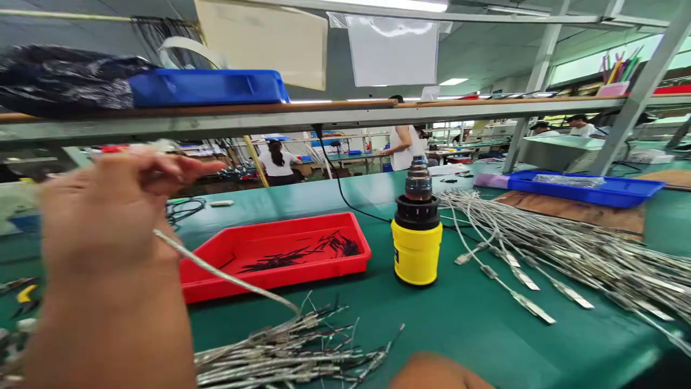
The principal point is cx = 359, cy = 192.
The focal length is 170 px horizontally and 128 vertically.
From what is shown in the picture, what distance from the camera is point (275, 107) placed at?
35.3cm

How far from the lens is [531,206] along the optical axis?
24.00 inches

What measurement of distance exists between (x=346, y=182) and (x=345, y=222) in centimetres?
193.7

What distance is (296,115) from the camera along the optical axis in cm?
36.4

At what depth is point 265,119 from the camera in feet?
1.182

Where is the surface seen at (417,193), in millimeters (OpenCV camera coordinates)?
(85, 2, 246)

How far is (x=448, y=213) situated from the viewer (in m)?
0.567

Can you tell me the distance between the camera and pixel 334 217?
0.522m

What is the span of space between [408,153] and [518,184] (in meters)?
0.941

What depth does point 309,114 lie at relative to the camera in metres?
0.375

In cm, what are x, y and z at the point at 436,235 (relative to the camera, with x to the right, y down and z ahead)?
(11.7, 8.6, 25.5)

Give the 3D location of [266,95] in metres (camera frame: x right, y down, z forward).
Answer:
(-0.183, -0.255, 0.334)

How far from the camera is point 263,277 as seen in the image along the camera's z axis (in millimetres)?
284

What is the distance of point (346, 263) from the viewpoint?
313 mm
